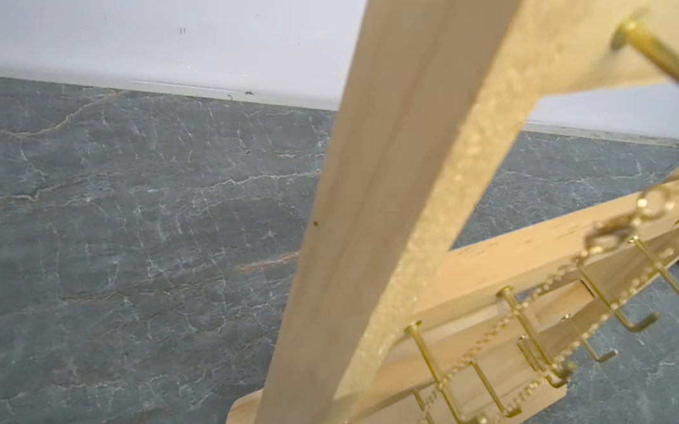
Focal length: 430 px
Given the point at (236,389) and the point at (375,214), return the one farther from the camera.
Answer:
point at (236,389)
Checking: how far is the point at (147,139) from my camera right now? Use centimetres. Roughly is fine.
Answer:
39
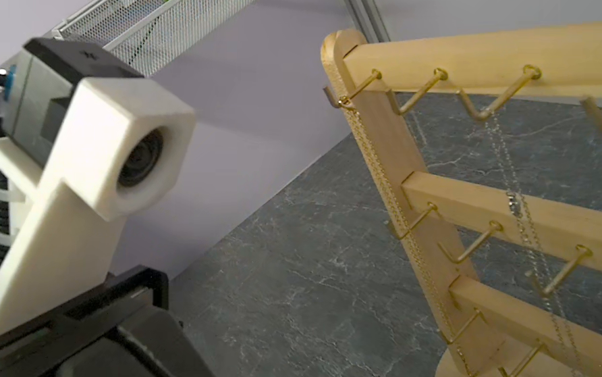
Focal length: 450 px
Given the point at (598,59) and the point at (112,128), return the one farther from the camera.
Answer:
point at (598,59)
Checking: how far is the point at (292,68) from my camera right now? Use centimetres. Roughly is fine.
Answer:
79
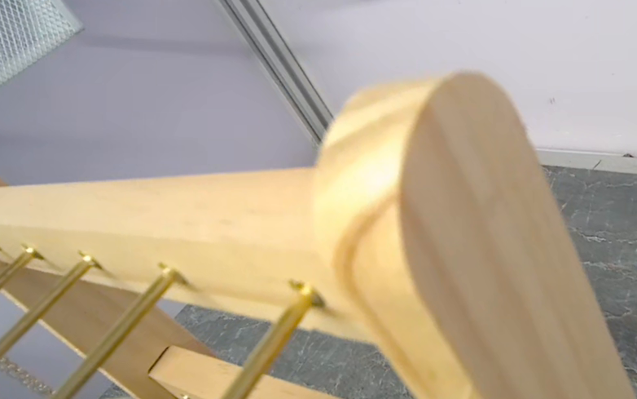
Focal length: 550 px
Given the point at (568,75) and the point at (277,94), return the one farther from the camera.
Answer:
point at (277,94)
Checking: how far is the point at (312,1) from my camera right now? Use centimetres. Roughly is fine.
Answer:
65
